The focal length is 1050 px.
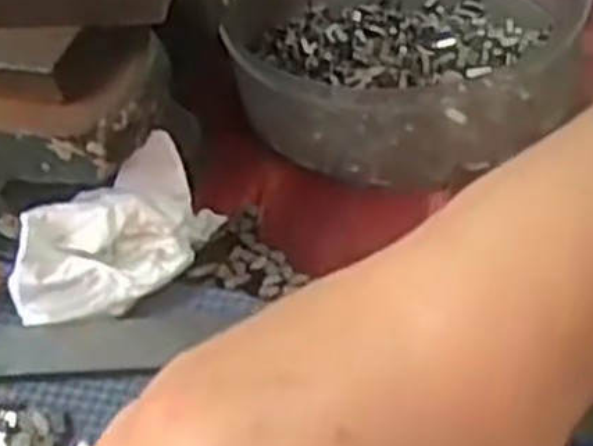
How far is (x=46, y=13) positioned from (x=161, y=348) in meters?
0.11

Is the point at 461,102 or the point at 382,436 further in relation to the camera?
the point at 461,102

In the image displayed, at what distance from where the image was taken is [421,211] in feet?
1.20

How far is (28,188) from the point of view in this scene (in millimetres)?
331

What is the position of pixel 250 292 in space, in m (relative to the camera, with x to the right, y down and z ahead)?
(-0.015, 0.022, 0.340)

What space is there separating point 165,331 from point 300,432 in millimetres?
147

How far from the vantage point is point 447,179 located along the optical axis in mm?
368

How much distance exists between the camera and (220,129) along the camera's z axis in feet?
1.29

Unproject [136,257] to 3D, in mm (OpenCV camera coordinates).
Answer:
(-51, 11, 341)

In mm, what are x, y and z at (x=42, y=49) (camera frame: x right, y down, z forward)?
(-75, -52, 313)

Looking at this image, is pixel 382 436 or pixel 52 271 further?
pixel 52 271

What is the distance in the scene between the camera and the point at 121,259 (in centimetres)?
34.3

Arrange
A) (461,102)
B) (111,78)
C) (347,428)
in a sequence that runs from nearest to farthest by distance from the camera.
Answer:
(347,428) < (111,78) < (461,102)

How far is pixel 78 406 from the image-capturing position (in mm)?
317

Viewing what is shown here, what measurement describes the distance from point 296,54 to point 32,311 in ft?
0.50

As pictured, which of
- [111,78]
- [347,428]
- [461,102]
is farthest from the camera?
[461,102]

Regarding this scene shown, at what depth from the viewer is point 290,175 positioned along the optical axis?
385mm

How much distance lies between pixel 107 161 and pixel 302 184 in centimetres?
9.2

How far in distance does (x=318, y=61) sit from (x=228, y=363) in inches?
8.82

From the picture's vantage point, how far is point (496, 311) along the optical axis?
0.673ft

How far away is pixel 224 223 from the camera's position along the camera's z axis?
0.36 meters

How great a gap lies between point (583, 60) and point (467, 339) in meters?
0.23

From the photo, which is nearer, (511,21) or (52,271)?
(52,271)
